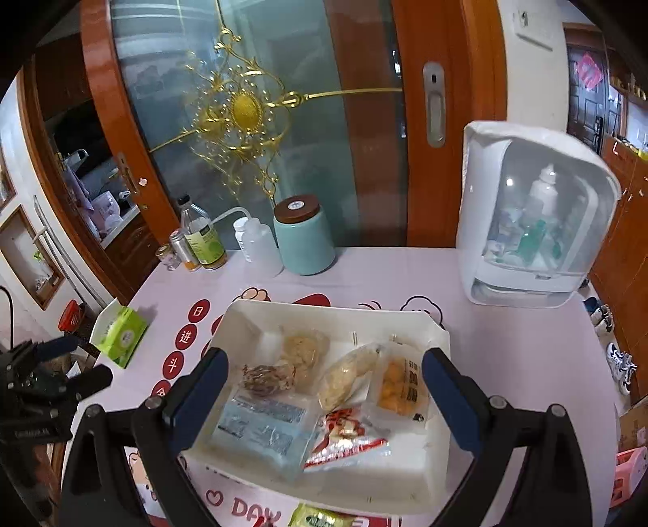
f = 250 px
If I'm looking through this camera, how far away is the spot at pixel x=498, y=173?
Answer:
The depth is 21.9 centimeters.
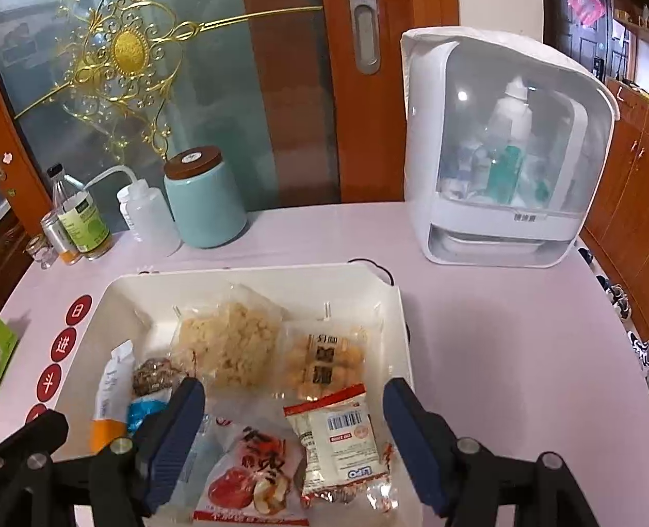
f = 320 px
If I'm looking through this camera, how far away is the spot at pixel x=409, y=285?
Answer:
The depth is 38.9 centimeters.
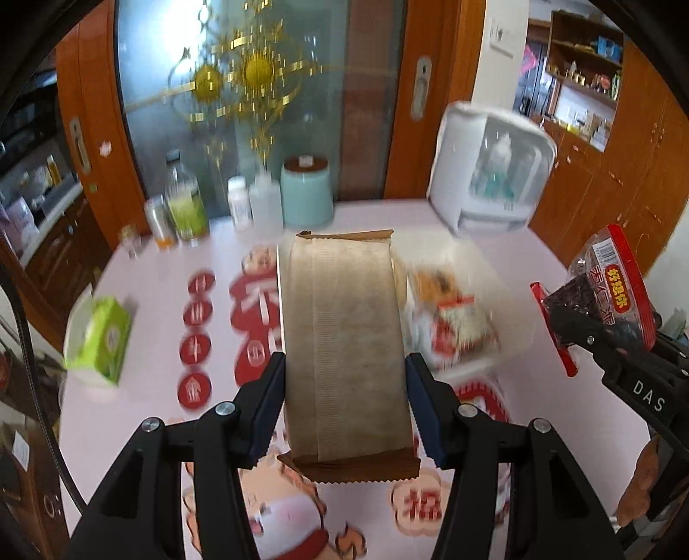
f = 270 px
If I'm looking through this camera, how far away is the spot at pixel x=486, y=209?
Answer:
The depth is 48.4 centimeters.
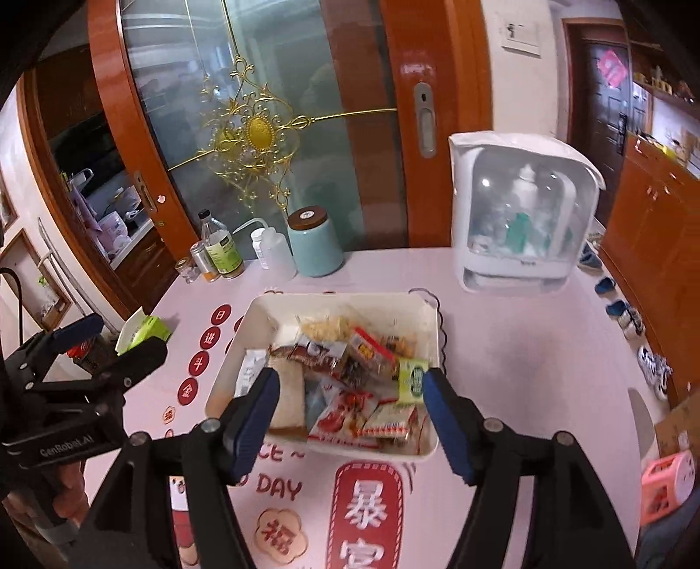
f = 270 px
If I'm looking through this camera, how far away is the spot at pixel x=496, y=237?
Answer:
The depth is 40.5 centimeters.
